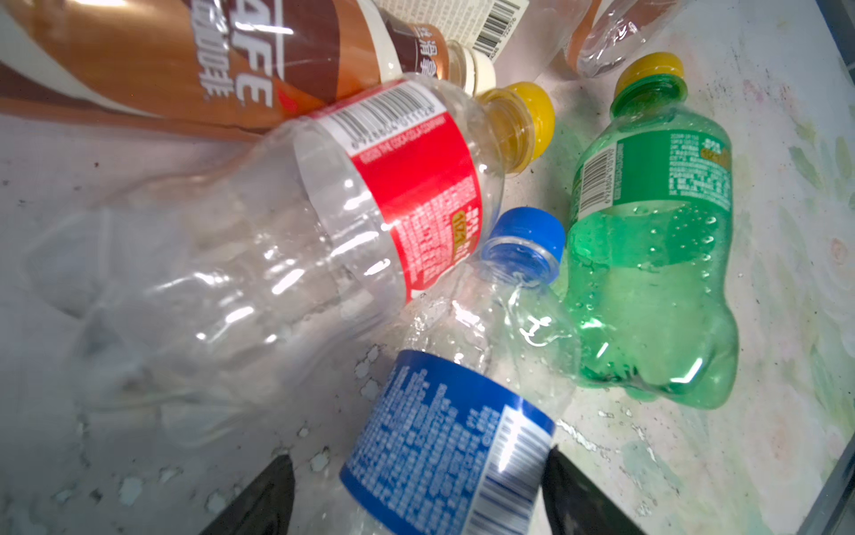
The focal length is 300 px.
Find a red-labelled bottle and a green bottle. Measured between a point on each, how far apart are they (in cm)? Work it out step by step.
Red-labelled bottle: pixel (370, 208), depth ≈ 7.8 cm
Green bottle: pixel (648, 277), depth ≈ 11.5 cm
Offset in the image plane ≈ 10.2 cm
Depth offset = 11.5 - 7.8 = 3.7 cm
Total distance = √(offset in the image plane² + depth offset²) = √(10.2² + 3.7²) = 10.9 cm
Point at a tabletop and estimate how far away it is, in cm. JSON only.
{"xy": [694, 462], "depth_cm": 17.8}
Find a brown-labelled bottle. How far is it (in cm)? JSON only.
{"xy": [185, 60], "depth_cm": 7.7}
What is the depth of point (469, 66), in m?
0.124
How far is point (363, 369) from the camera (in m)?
0.124
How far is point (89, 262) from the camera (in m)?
0.102
